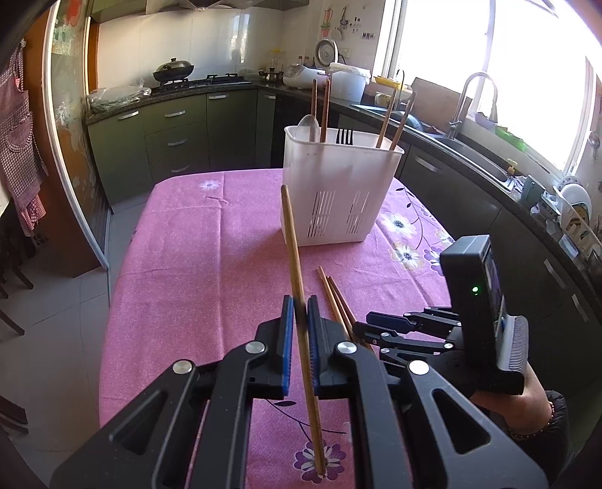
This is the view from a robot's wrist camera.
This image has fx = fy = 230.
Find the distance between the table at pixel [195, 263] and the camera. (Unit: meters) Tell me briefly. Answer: The camera is separated from the table at pixel [195, 263] by 0.288 m.
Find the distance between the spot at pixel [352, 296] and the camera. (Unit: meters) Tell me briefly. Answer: The camera is separated from the spot at pixel [352, 296] by 0.282 m.
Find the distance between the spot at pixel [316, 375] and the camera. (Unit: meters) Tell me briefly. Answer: The camera is separated from the spot at pixel [316, 375] by 0.070 m.
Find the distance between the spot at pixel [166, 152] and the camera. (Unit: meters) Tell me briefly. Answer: The camera is separated from the spot at pixel [166, 152] by 1.368 m.
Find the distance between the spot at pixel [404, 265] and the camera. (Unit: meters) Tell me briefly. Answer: The camera is separated from the spot at pixel [404, 265] by 0.332 m.
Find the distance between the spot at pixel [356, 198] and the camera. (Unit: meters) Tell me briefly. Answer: The camera is separated from the spot at pixel [356, 198] by 0.287 m.
